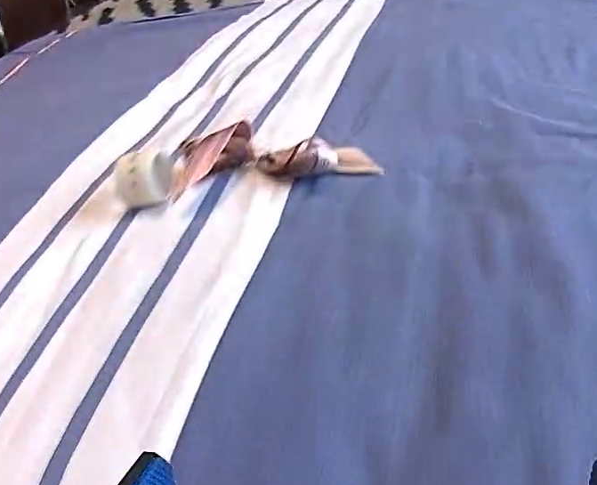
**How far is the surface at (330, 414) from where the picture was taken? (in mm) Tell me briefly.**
That's 181 mm.

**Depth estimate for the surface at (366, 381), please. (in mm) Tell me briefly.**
Somewhere near 190 mm.

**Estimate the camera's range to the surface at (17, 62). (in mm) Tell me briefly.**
Roughly 815 mm.

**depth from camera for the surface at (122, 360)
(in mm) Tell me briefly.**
Roughly 222 mm from the viewpoint.

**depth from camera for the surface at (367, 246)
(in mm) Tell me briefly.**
Its depth is about 257 mm.

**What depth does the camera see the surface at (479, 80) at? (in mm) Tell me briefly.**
Looks like 413 mm.

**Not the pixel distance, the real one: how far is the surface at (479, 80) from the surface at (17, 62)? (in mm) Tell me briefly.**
Looks like 765 mm.

